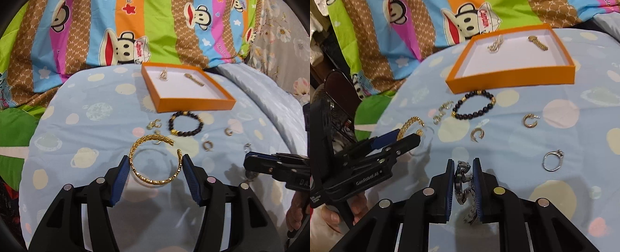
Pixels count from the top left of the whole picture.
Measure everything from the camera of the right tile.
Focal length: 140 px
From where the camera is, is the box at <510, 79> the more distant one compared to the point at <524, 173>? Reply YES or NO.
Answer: YES
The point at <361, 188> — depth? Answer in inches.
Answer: roughly 4 in
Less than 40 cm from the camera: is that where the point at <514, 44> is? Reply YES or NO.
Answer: YES
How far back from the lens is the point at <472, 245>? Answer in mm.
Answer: roughly 107 mm
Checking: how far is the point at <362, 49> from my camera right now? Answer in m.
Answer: roughly 0.46 m
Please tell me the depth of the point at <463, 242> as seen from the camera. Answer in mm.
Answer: roughly 112 mm
